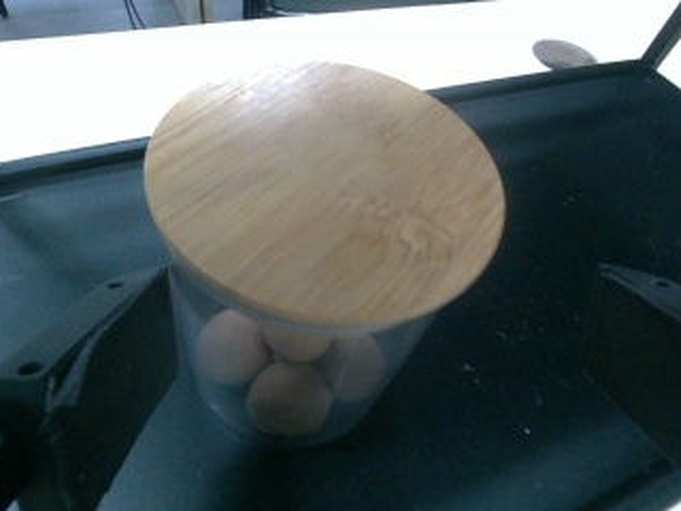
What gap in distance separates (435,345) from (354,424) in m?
0.044

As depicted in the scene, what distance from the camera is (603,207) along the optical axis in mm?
228

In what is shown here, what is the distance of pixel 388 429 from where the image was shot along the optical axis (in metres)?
0.153

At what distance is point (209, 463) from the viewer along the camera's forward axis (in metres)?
0.140

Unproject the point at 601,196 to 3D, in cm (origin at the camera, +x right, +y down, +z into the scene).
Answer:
(13.0, -2.9, 23.1)

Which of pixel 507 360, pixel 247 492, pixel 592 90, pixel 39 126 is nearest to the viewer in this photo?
pixel 247 492

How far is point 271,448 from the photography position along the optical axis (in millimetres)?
144

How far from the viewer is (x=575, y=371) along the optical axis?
0.569 feet

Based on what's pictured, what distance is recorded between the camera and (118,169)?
0.671 ft

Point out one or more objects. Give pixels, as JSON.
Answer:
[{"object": "glass jar", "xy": [309, 373]}]

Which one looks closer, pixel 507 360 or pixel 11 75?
pixel 507 360

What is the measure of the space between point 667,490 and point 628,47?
331 millimetres

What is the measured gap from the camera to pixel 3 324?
6.16 inches

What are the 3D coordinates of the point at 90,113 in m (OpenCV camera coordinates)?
(-0.127, -0.072, 0.232)

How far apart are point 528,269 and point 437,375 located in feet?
0.223

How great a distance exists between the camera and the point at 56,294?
0.542ft

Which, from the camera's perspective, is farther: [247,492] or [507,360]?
[507,360]

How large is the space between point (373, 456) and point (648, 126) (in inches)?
10.05
